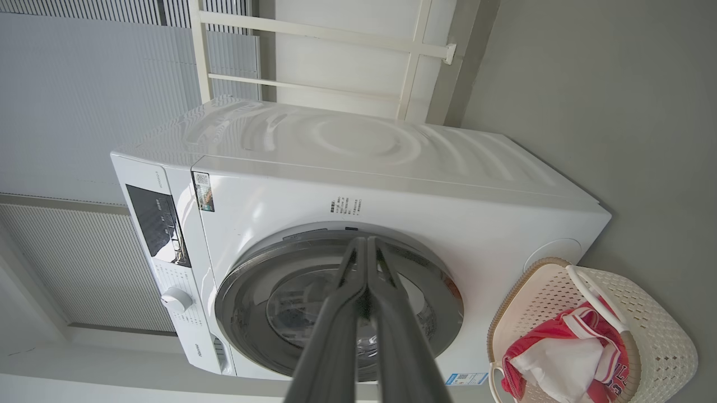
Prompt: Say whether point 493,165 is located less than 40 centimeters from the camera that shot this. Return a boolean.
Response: False

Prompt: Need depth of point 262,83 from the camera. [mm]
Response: 1158 millimeters

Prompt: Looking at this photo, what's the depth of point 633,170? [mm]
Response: 438 millimeters

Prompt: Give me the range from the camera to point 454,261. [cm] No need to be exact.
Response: 49 centimeters

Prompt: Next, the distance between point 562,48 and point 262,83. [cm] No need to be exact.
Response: 104 centimeters

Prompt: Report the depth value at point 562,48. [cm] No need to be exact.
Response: 62 centimeters

